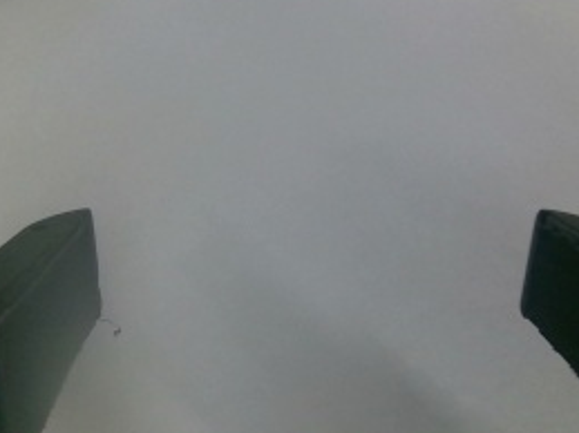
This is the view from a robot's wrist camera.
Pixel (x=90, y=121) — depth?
~0.213 m
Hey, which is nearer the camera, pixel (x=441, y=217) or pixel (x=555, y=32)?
pixel (x=441, y=217)
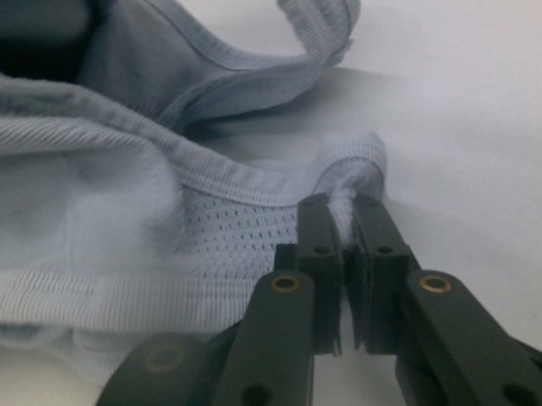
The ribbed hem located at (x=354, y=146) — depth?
~0.112 m
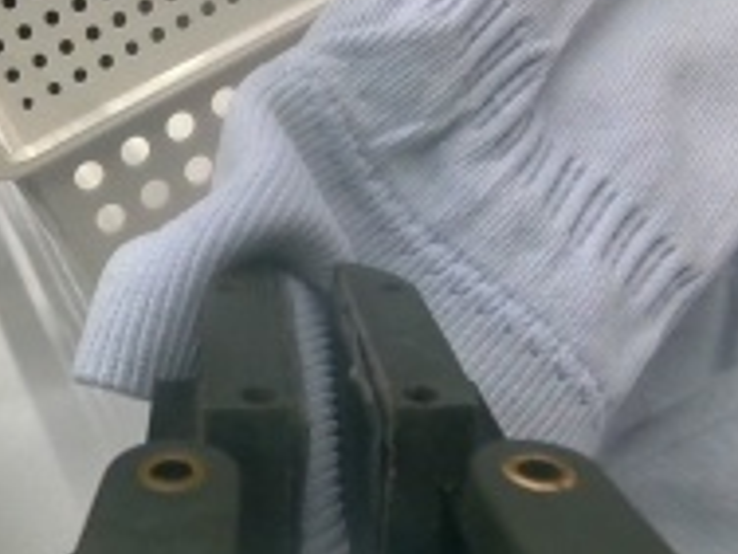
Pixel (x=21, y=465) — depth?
~0.255 m
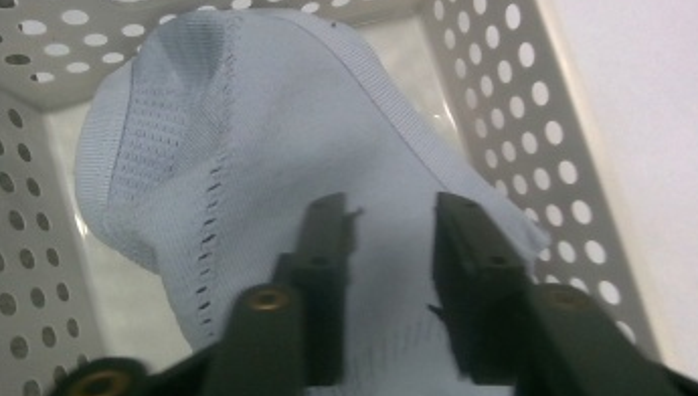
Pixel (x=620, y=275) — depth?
~0.145 m
